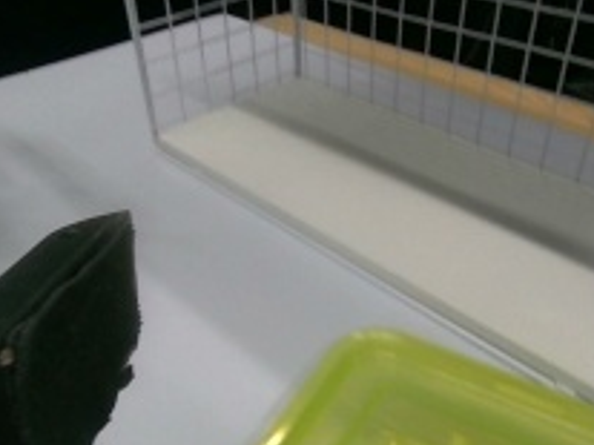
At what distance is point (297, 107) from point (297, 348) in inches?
9.82

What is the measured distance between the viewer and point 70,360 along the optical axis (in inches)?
3.00

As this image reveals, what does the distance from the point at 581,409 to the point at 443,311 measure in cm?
8.4

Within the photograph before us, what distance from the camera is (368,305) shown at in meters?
0.339

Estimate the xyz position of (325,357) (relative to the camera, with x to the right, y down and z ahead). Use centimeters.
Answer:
(1.4, 6.3, 29.4)

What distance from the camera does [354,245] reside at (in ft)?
1.183

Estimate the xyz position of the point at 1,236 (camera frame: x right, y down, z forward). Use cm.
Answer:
(-19.0, 0.9, 40.6)

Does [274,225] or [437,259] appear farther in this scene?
[274,225]

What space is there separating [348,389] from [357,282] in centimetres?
8.0

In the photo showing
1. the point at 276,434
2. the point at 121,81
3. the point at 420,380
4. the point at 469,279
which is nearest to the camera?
the point at 276,434

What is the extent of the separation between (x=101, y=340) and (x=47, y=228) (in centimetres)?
35.5

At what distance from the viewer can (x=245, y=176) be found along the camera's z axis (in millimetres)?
426

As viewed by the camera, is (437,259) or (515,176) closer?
(437,259)

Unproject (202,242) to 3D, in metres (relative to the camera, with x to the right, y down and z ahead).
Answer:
(-0.059, 0.013, 0.392)

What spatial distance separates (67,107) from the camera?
56.1 centimetres

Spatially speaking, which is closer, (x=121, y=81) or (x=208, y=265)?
(x=208, y=265)

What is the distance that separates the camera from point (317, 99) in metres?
0.523

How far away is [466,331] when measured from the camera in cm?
31.6

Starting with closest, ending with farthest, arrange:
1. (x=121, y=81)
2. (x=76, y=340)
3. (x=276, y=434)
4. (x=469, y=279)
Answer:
(x=76, y=340) < (x=276, y=434) < (x=469, y=279) < (x=121, y=81)

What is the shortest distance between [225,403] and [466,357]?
0.373 feet

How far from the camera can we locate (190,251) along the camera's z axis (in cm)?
38.5

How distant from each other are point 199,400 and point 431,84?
36.6 cm

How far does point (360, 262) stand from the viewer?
14.11 inches
